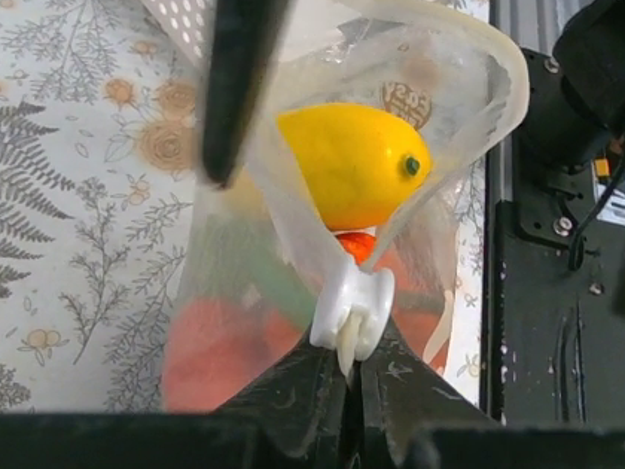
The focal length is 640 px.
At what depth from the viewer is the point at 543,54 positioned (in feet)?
1.881

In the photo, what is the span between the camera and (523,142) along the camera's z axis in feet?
1.683

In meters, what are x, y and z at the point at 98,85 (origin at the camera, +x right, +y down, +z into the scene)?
(-0.148, -0.104, 0.458)

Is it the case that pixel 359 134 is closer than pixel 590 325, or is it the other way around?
pixel 359 134

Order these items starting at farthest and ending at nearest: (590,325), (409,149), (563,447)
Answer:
1. (590,325)
2. (409,149)
3. (563,447)

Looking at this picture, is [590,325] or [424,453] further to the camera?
[590,325]

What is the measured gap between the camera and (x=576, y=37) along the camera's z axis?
42.1 cm

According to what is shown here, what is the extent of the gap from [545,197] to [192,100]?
0.920 feet

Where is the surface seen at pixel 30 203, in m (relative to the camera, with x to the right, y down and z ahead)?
(-0.172, -0.019, 0.406)

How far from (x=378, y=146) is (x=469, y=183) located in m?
0.264

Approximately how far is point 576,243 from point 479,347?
0.118 metres

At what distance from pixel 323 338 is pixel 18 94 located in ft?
1.305

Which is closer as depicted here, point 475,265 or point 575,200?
point 475,265

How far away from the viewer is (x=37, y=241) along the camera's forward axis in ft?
1.299

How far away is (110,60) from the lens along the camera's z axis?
1.543 ft

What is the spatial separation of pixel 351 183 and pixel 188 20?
0.254 m

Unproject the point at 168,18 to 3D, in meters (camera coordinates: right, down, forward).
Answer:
(-0.103, -0.157, 0.472)

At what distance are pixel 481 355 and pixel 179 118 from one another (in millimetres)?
269

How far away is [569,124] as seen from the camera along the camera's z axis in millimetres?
475

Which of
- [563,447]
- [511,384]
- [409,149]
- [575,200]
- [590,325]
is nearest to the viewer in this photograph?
[563,447]

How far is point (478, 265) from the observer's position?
0.461 metres

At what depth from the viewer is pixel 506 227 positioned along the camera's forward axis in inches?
18.82

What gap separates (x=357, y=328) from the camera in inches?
4.60
